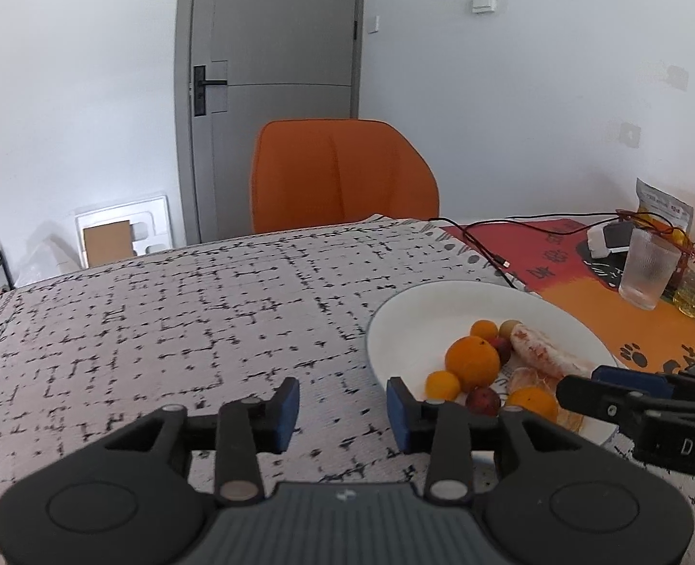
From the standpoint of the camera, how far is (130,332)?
0.944 ft

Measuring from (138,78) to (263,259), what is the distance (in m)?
1.377

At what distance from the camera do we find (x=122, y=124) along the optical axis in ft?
3.994

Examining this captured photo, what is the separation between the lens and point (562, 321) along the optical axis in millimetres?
282

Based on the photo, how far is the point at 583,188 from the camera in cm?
73.3

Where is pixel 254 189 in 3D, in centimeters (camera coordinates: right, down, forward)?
(-17.5, -17.7, 64.6)

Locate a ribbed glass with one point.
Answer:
[647, 268]

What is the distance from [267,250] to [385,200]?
0.462m

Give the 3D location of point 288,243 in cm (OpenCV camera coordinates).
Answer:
(-8.0, -5.3, 47.9)

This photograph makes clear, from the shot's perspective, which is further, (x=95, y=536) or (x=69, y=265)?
(x=69, y=265)

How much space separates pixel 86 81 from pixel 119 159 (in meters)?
0.417

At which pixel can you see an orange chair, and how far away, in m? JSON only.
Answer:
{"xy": [344, 172], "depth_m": 0.812}

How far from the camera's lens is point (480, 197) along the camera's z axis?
1.082m

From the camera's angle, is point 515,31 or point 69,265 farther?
point 69,265

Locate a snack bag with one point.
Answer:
(661, 206)

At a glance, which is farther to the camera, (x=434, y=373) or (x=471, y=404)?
(x=434, y=373)

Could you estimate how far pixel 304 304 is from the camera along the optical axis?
0.341 meters

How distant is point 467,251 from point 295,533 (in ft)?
1.500

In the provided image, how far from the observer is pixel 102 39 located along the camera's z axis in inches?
38.60

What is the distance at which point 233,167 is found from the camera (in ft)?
5.032

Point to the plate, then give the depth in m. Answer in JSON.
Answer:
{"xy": [416, 316], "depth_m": 0.292}
